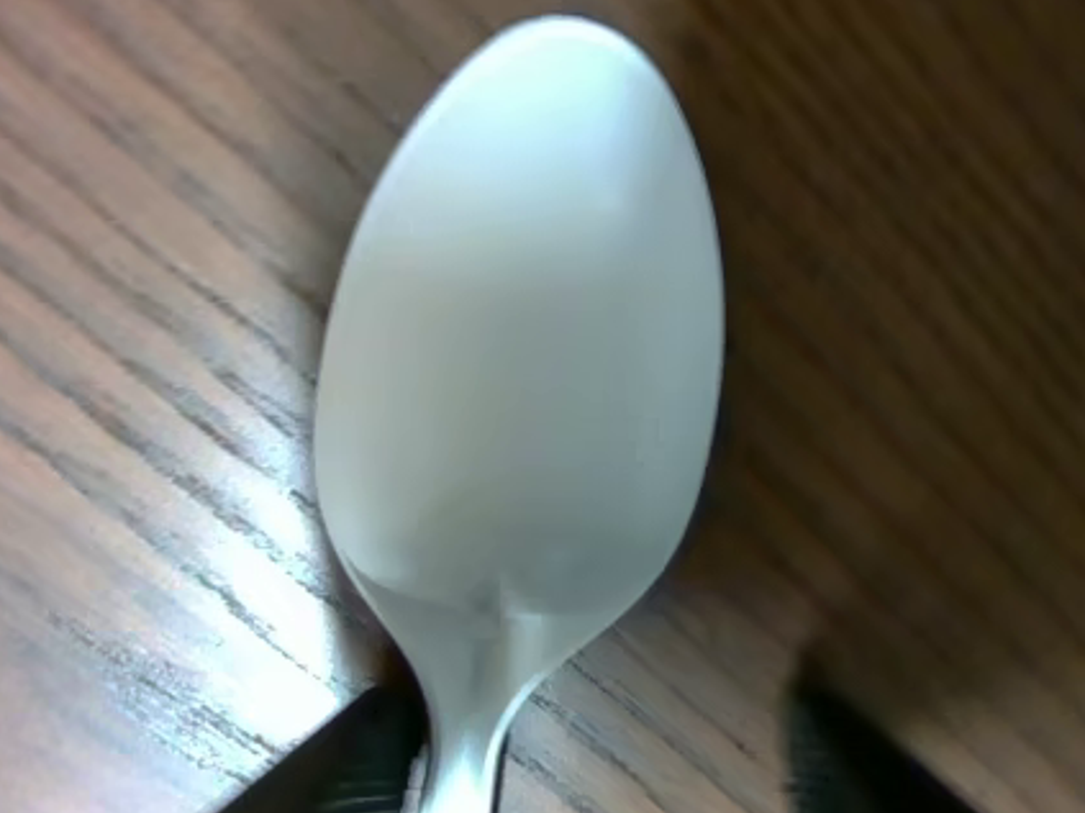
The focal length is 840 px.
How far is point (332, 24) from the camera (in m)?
0.072
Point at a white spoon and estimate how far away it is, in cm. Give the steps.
Pixel: (527, 329)
Edges: (317, 430), (695, 487)
Size in the image = √((695 − 317)² + (487 − 430)²) = 382 px
Actual size ≈ 3.7 cm
Depth = focal length × actual size ÷ size in the image = 840 × 3.7 ÷ 382 = 8.1 cm
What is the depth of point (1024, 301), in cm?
8.0
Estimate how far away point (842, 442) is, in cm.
8.5
